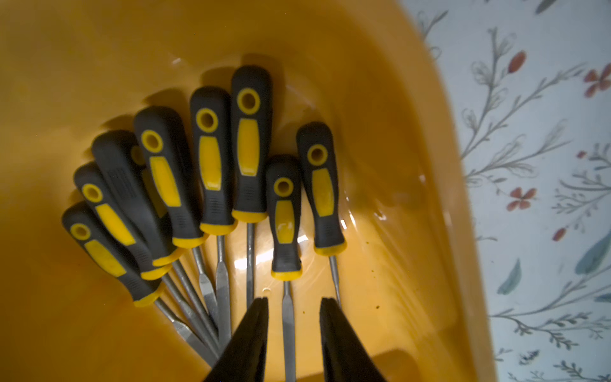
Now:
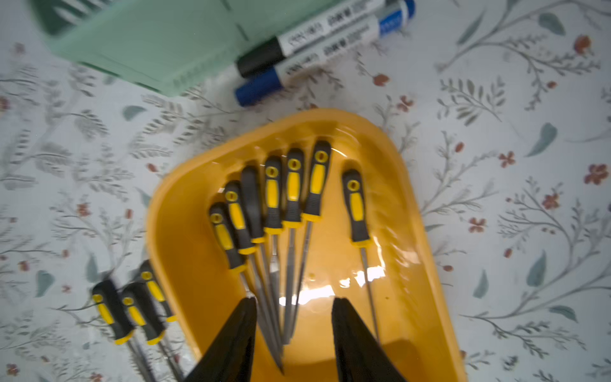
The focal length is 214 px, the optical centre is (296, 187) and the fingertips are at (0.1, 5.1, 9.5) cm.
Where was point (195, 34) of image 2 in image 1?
out of view
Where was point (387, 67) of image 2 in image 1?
out of view
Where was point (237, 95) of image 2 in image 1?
out of view
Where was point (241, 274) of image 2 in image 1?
[156, 302]
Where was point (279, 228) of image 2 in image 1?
[197, 237]
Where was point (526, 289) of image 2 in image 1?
[572, 278]
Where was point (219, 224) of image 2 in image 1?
[89, 241]
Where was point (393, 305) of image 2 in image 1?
[385, 314]
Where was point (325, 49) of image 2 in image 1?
out of view
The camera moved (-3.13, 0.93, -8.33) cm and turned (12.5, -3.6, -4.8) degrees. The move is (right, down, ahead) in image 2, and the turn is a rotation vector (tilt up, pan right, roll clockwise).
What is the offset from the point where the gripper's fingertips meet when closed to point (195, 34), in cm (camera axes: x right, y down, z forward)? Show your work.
In image 1: out of view, so can't triangulate
Depth ≈ 13.1 cm
Right of the camera ≈ -6.2 cm
Down from the camera ≈ -8.7 cm
From the fingertips = (right, down, depth) - fingertips = (-6.2, -8.7, 13.1) - (0.1, 5.1, 9.5) = (-6.3, -13.8, 3.6) cm
Is that point where the fingertips would close? no
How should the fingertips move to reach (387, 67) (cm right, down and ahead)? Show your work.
In image 1: out of view, so can't triangulate
Depth ≈ 17.3 cm
Right of the camera ≈ 7.4 cm
Down from the camera ≈ -9.0 cm
From the fingertips = (right, down, depth) - fingertips = (7.4, -9.0, 17.3) - (0.1, 5.1, 9.5) = (7.3, -14.1, 7.8) cm
Is that point where the fingertips would close? no
